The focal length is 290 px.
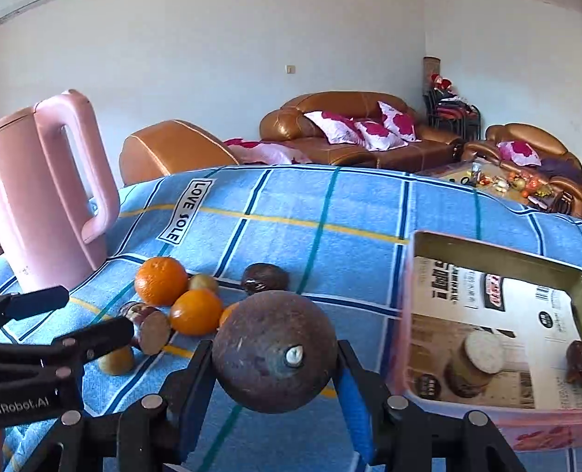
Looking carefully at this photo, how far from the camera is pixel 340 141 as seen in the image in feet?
6.618

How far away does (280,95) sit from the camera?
240.0 cm

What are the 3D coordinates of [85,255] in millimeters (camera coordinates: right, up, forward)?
(-235, -15, 266)

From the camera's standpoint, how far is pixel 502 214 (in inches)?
9.27

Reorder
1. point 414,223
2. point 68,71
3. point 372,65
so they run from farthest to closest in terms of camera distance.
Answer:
1. point 372,65
2. point 68,71
3. point 414,223

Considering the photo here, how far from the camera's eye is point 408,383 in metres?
0.146

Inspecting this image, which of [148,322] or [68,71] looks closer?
[148,322]

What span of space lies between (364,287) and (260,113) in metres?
2.440

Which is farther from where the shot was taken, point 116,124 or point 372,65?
point 372,65

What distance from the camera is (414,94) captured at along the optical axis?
340.2 cm

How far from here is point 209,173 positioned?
347 mm

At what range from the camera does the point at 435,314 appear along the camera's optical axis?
0.193 m

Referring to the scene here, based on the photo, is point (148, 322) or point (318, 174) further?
point (318, 174)

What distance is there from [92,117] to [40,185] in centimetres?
8.9

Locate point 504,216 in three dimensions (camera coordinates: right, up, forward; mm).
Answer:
(220, 28, 233)

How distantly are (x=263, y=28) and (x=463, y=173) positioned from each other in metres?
1.998

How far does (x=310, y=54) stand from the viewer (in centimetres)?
238.7

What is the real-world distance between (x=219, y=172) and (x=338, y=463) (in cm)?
32.9

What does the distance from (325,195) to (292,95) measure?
2.534 metres

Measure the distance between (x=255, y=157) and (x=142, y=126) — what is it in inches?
45.99

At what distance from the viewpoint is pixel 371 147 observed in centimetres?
218.1

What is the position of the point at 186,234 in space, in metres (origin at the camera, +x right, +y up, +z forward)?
(-0.112, 0.003, 0.292)

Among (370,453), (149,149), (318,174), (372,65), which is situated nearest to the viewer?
(370,453)
